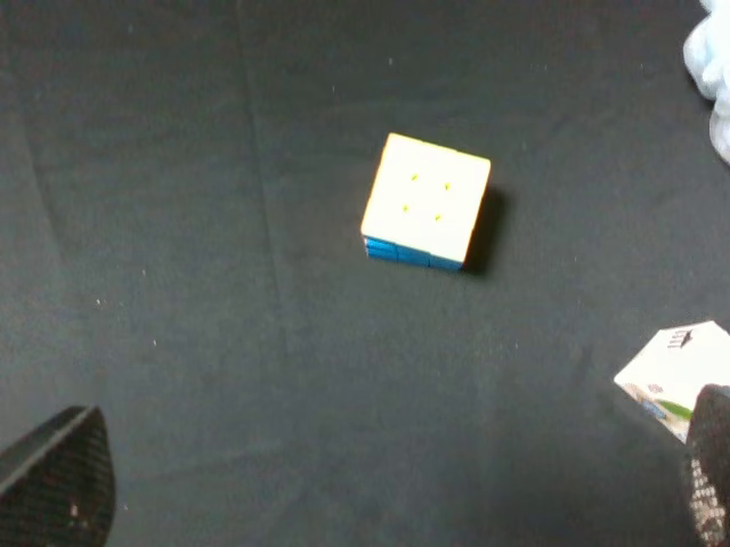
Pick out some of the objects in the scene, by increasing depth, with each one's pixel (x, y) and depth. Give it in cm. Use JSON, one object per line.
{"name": "white carton", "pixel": [667, 376], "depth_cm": 34.8}
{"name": "rubik's cube", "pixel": [424, 201], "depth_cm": 36.6}
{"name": "light blue plush toy", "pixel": [706, 50], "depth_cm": 37.4}

